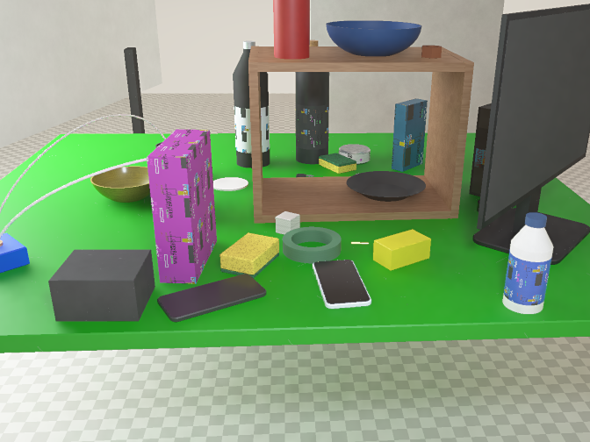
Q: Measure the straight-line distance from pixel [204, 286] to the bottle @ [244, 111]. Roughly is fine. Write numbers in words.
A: sixty-six centimetres
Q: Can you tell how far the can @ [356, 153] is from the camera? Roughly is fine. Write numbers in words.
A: one hundred sixty centimetres
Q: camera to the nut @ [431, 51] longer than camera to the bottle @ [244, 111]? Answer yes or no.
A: no
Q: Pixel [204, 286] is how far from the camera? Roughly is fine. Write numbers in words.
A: one hundred centimetres
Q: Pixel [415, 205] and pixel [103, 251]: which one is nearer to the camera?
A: pixel [103, 251]
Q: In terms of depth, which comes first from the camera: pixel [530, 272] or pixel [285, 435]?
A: pixel [530, 272]
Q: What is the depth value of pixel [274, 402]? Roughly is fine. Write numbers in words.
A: one hundred sixty-seven centimetres
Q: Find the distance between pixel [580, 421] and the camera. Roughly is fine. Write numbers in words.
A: one hundred fifty-seven centimetres
